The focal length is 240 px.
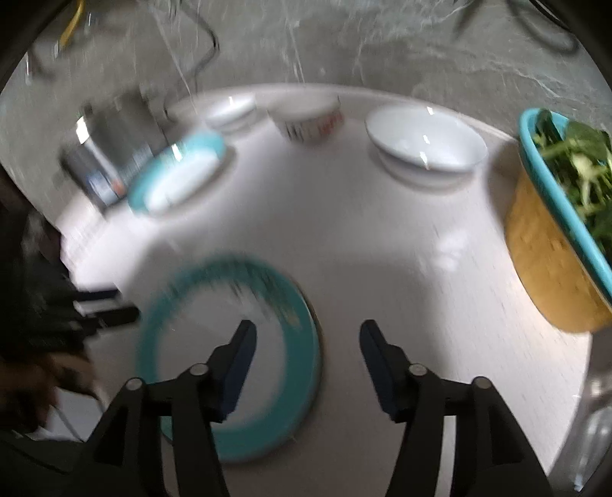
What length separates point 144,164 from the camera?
37.7cm

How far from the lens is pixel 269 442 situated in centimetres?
14.7

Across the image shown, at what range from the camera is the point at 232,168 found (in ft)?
1.135

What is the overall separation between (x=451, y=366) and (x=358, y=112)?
404mm

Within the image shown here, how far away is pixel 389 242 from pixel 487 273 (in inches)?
4.48

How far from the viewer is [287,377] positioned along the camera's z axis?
178 millimetres

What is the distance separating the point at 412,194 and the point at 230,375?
0.886 ft

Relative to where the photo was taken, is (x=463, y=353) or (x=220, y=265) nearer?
(x=463, y=353)

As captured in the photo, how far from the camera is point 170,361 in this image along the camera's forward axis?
202mm

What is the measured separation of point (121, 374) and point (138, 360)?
1.88 inches

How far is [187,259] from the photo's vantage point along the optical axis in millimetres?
268

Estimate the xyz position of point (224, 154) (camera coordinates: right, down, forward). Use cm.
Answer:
(-15.3, -20.4, 37.9)

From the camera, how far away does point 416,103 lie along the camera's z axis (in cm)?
28.0

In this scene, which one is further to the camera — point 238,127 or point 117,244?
point 238,127

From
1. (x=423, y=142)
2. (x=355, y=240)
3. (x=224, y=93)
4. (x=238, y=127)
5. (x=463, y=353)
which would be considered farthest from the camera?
(x=224, y=93)

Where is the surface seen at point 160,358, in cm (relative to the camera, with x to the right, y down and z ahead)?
(-16.1, 10.2, 20.5)

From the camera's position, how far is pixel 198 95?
1.716 ft
